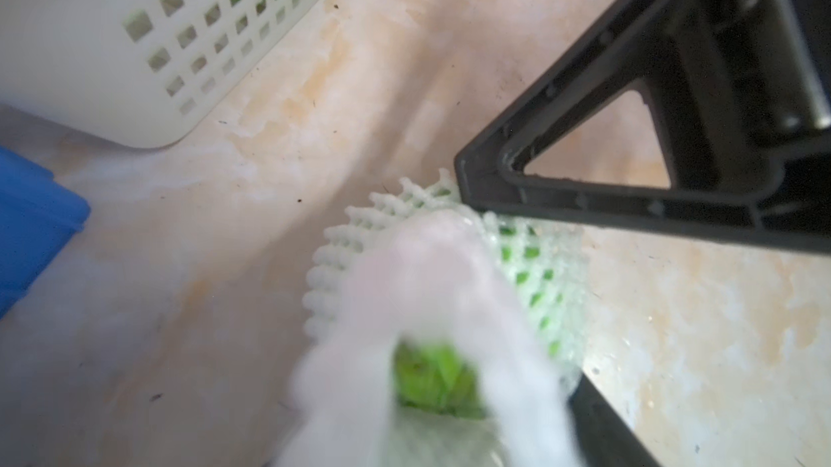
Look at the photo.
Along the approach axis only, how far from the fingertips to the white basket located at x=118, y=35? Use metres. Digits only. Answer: 0.03
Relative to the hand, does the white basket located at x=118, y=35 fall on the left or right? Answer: left
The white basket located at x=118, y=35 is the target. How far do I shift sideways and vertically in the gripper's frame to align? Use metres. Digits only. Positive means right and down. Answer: (-0.08, -0.08)
